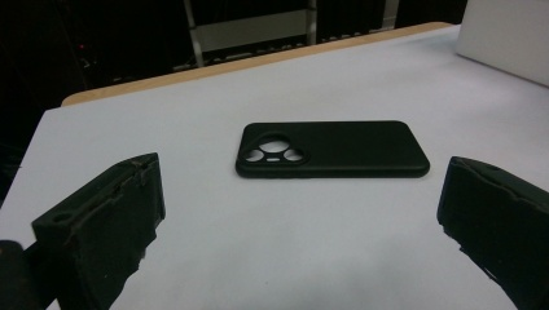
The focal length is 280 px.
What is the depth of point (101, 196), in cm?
6.4
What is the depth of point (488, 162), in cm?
24.4
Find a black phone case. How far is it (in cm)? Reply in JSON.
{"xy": [321, 149], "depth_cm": 25.2}
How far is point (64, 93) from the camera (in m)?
1.205
